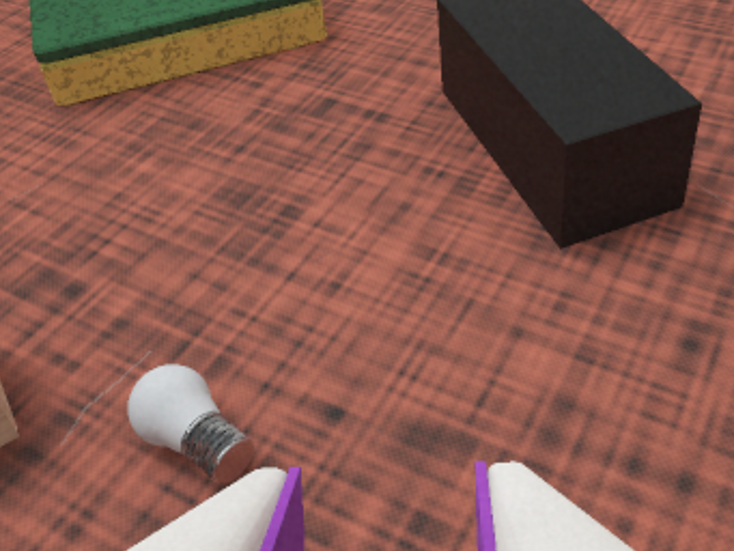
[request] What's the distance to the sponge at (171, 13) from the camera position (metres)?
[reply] 0.315
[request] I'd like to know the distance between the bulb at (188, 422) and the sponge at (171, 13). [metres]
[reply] 0.180
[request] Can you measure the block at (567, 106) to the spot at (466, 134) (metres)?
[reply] 0.065
